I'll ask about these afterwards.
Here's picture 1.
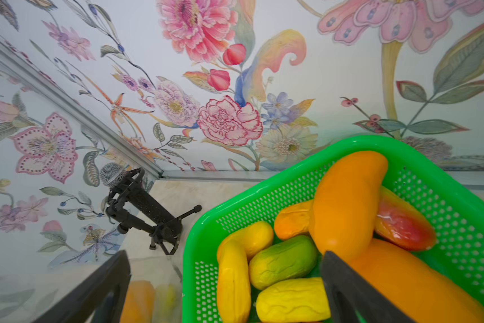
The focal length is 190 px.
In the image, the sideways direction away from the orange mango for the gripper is left.
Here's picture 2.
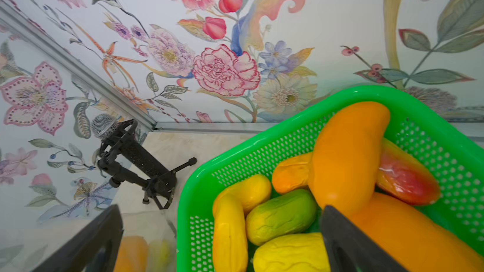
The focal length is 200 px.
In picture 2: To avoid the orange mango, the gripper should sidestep left.
